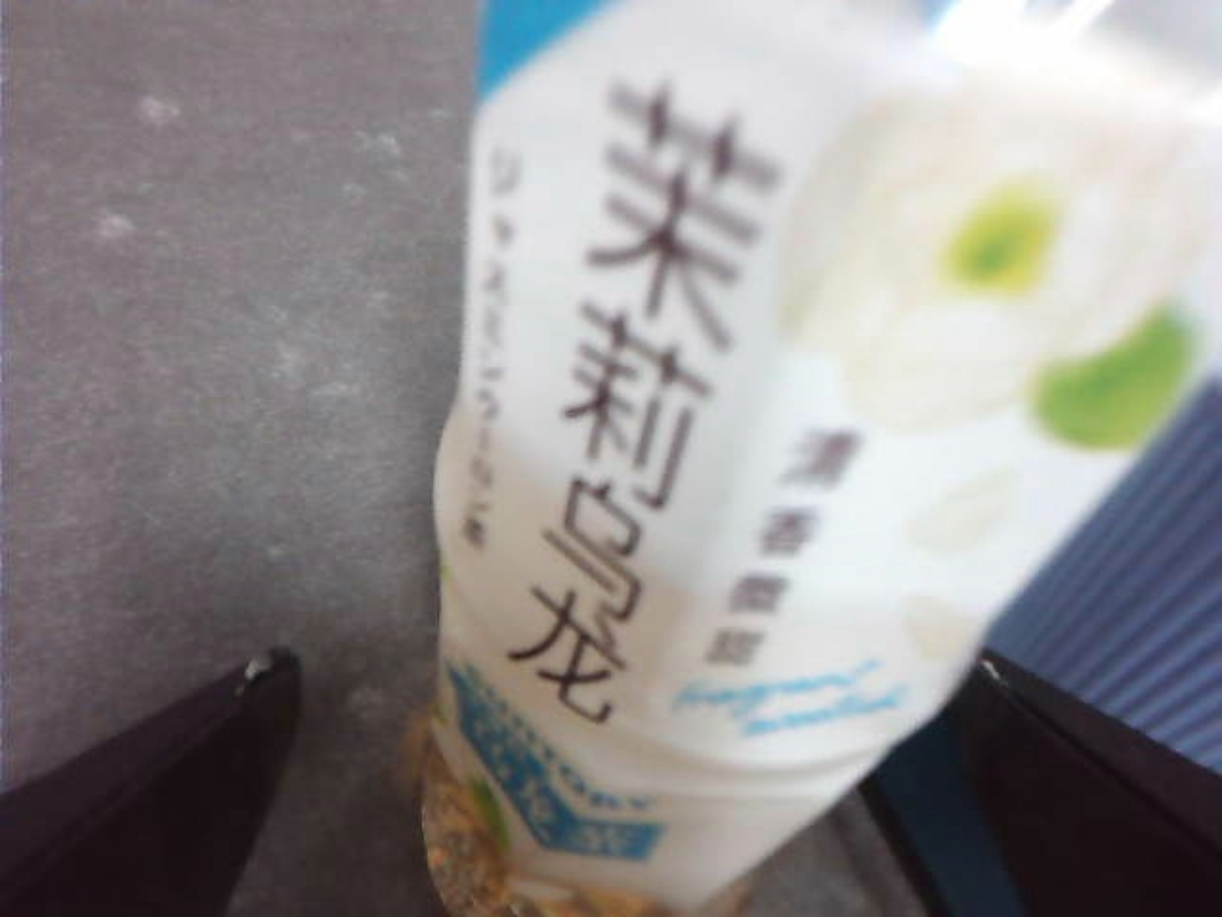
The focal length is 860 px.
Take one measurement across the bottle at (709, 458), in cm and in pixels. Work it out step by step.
Real size ≈ 5.9 cm
Edges: (438, 458), (1138, 458)
Size in the image = 1138 - 438 = 700 px
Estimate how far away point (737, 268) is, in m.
0.049
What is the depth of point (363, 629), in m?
0.196
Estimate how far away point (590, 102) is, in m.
0.050
